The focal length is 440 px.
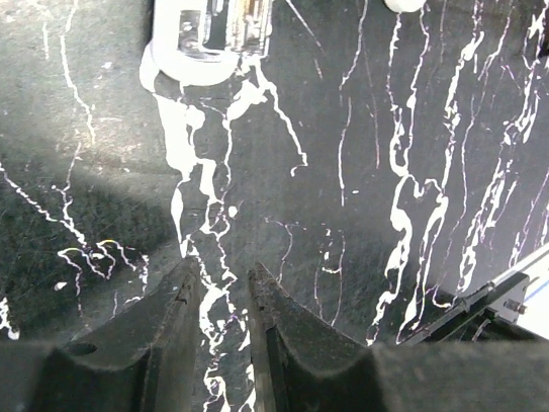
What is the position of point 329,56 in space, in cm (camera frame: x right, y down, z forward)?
(2.3, -6.4, 19.1)

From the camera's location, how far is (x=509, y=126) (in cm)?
33.5

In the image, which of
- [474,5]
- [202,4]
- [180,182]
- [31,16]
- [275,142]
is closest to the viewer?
[31,16]

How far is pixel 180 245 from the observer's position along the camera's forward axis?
0.17 metres

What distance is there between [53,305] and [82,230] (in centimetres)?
2.8

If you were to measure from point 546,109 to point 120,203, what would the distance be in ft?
1.17

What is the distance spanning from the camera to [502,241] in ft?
1.32

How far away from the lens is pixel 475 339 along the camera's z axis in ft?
1.28

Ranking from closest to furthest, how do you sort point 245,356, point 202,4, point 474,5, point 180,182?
point 202,4 < point 180,182 < point 245,356 < point 474,5

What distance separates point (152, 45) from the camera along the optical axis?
0.446ft

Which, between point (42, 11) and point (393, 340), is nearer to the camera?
point (42, 11)

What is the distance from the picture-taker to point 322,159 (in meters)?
0.21

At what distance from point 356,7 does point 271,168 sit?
0.08 metres

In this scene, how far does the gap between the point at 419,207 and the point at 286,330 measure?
0.22 metres

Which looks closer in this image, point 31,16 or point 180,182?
point 31,16

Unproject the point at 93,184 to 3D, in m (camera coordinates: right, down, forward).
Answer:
(-0.059, -0.007, 0.137)

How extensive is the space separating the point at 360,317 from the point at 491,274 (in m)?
0.20

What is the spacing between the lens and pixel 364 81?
21.2 cm

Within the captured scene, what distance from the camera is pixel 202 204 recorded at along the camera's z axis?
0.17 m

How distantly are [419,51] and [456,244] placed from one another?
16.3cm

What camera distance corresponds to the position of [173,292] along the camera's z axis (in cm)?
10.8

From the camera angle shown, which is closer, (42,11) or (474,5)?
(42,11)

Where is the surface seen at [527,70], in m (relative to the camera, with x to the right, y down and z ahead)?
(0.175, -0.094, 0.325)
